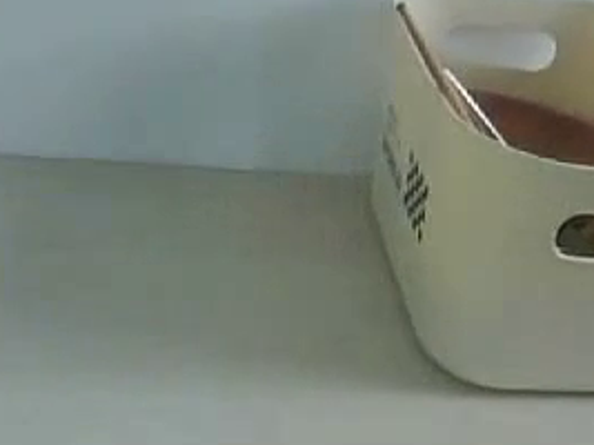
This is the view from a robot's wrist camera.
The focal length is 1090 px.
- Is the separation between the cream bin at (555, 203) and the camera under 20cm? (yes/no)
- no
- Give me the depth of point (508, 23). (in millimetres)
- 688mm
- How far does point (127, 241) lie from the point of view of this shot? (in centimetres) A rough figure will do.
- 64cm
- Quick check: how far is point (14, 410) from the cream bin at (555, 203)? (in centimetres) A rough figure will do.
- 26cm
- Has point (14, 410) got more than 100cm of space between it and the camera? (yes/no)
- no
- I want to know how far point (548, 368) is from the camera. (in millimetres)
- 547mm
